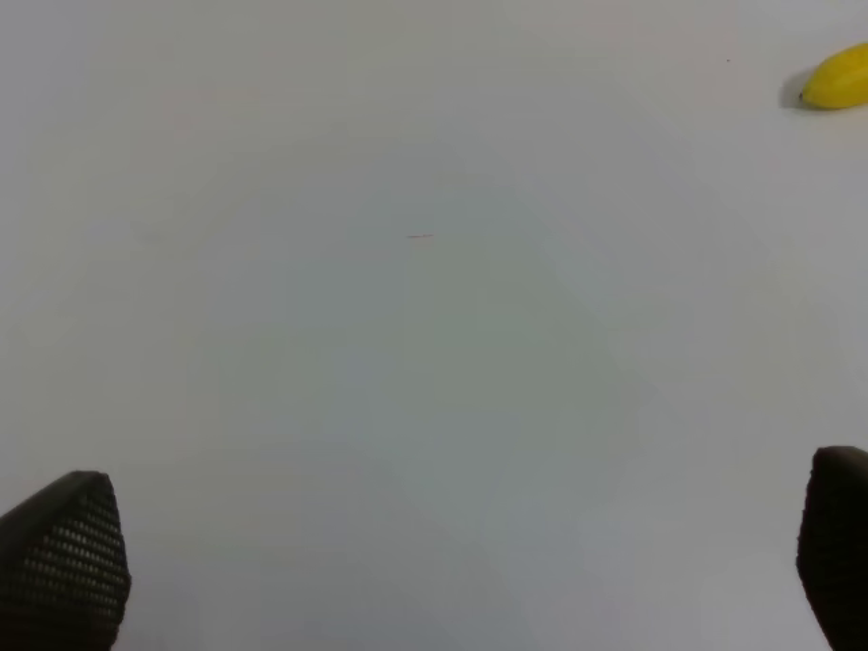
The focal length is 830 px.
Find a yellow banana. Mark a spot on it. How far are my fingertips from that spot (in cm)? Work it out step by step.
Where the fingertips would meet: pixel (463, 519), depth ≈ 12.0 cm
Yellow banana: pixel (836, 84), depth ≈ 49.2 cm
Forward = object depth − fingertip depth = 49.2 − 12.0 = 37.2 cm
Right of the fingertips ≈ 23.1 cm
Down from the fingertips ≈ -17.1 cm
Straight-line distance = √(forward² + right² + down²) = √(37.2² + 23.1² + (-17.1)²) = 47.0 cm
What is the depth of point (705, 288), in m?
0.446
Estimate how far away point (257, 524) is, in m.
0.369
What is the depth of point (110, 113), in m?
0.507
